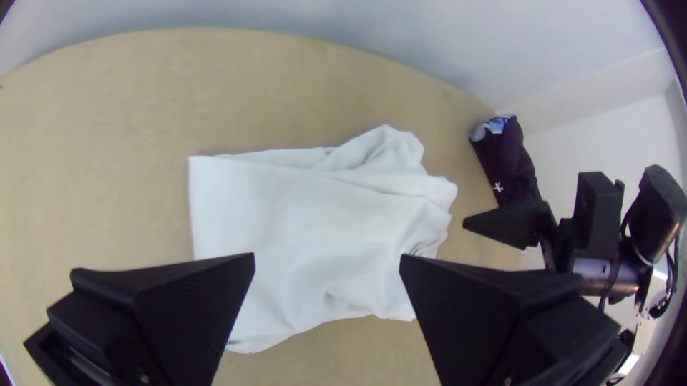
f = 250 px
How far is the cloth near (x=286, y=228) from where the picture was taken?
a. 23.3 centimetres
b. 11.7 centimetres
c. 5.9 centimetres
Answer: a. 23.3 centimetres
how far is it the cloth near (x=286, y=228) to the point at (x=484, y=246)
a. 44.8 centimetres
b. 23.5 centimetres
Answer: a. 44.8 centimetres
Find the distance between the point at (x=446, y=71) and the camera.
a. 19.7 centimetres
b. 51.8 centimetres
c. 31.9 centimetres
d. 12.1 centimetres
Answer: b. 51.8 centimetres
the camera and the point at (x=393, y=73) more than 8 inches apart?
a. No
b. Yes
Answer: b. Yes
